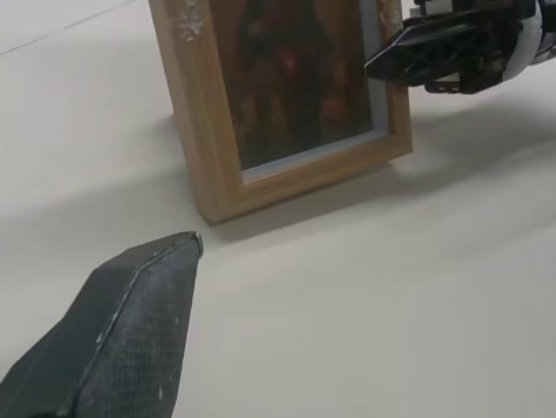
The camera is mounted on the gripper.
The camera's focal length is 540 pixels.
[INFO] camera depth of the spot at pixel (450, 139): 0.33 meters
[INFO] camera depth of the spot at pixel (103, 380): 0.06 meters
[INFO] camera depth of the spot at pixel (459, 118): 0.34 meters
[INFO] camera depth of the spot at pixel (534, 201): 0.29 meters
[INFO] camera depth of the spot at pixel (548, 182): 0.31 meters
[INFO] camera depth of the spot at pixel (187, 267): 0.09 meters
